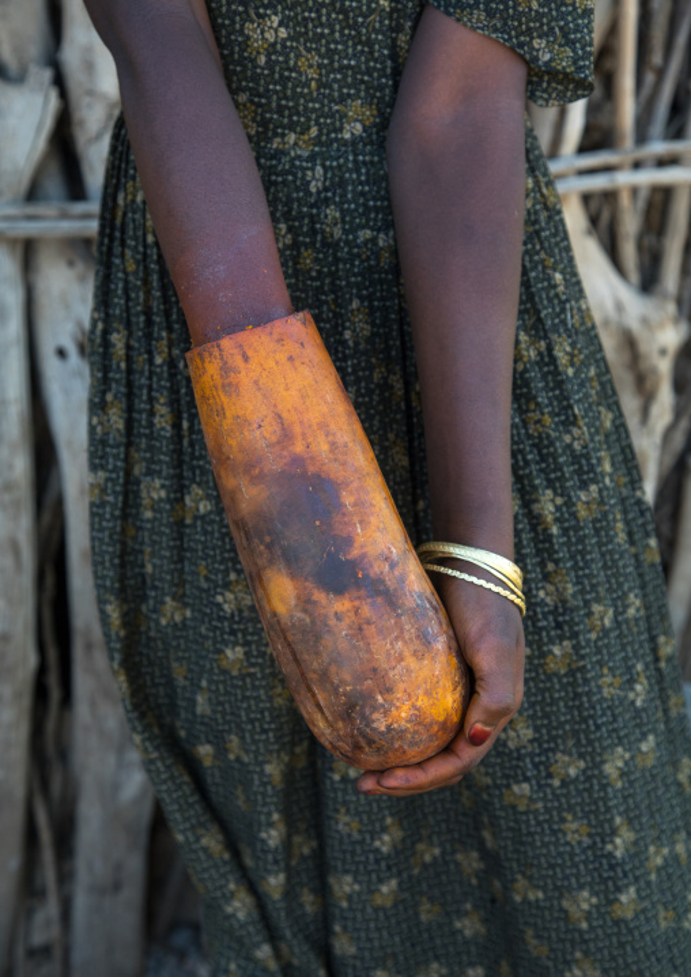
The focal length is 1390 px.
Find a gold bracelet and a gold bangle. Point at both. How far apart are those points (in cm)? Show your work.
Gold bracelet: at (475, 558), depth ≈ 81.3 cm
Gold bangle: at (480, 583), depth ≈ 80.7 cm
Offset across the image ≈ 1.4 cm
Depth offset = 81.3 − 80.7 = 0.6 cm
Total distance = √(offset across the image² + depth offset²) = √(1.4² + 0.6²) = 1.5 cm
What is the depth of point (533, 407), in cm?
95.8
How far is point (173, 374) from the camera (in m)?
0.958
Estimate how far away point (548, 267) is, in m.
0.972
